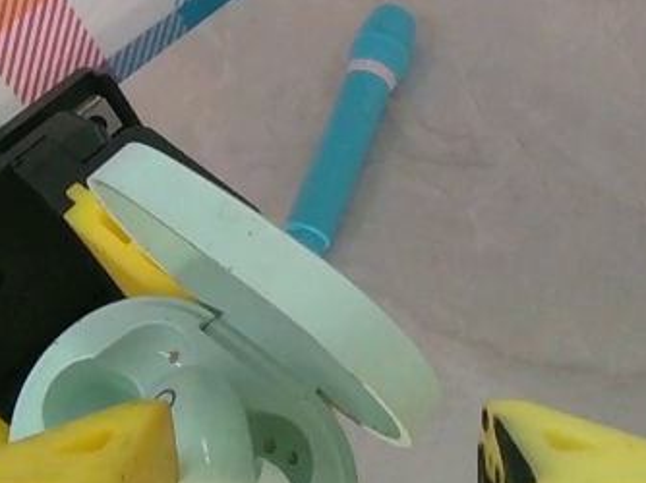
quick check: the blue pen near column 352, row 122 left or right of the tool tip
=> Easy: right.
how much further does the gripper need to advance to be level with the blue pen near column 352, row 122
Round it.
=> About 0.41 metres along the axis.
